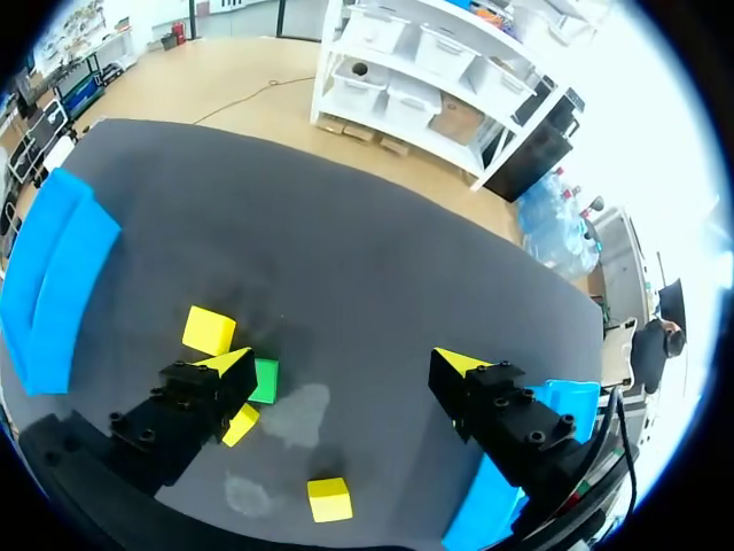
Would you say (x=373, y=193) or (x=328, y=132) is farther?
(x=328, y=132)

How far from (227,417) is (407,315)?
0.17 metres

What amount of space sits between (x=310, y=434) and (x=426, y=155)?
1.55m

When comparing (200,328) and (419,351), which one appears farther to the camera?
(419,351)

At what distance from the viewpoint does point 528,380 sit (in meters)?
0.21

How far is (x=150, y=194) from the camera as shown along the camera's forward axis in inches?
7.61

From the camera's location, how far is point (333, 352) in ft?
0.61

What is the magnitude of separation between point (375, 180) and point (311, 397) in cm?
22.5

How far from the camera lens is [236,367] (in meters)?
0.09

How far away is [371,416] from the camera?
172 millimetres

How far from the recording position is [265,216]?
214 mm

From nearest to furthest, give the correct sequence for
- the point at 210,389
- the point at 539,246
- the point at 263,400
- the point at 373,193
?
the point at 210,389 < the point at 263,400 < the point at 373,193 < the point at 539,246

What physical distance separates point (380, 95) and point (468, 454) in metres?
1.49

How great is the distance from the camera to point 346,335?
0.19 metres

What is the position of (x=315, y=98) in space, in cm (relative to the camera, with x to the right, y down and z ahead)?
(-20.3, -94.4, 109.6)

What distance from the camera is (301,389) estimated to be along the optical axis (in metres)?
0.17

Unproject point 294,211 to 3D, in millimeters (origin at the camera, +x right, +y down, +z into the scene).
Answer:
(-55, -54, 222)

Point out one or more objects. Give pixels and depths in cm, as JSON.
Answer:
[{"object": "yellow cube", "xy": [209, 331], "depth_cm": 14.4}, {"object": "green cube", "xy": [264, 379], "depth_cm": 14.2}]
